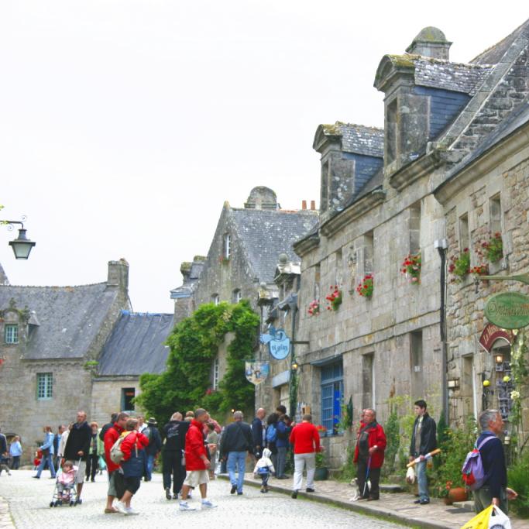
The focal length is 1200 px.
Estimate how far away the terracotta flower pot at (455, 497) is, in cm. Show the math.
Edge pixels: (445, 496), (468, 496)
Actual size ~ 32.6 cm
Size in pixels = 468 - 445 = 23 px
Depth = focal length * actual size / size in pixels = 1200 * 32.6 / 23 = 1700.9 cm
